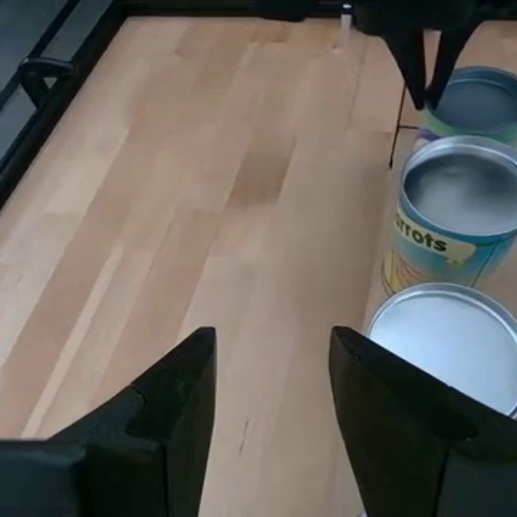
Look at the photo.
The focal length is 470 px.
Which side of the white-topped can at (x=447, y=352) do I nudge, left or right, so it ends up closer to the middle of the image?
right

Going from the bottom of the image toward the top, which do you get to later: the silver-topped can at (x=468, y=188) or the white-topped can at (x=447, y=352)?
the silver-topped can

